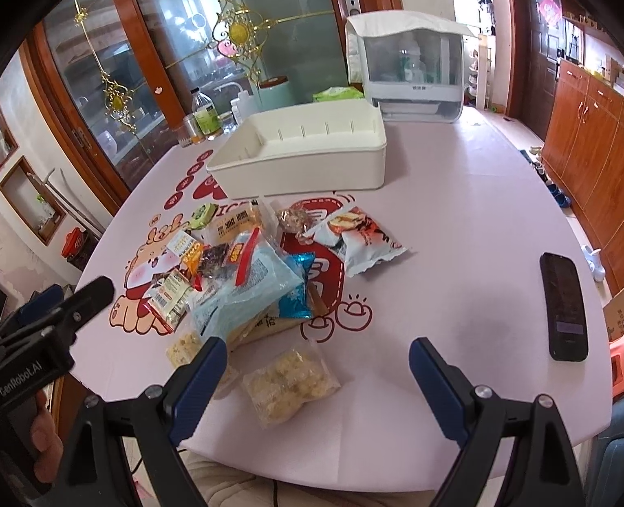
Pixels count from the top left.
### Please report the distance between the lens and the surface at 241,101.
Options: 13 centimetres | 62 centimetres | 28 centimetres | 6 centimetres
62 centimetres

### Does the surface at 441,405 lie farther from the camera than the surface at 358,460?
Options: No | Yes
No

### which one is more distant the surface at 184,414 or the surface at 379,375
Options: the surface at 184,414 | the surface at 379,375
the surface at 379,375

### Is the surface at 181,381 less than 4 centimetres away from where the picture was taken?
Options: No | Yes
No

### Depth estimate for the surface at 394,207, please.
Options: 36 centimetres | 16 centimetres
36 centimetres

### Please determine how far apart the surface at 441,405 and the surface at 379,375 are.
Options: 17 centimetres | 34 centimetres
17 centimetres

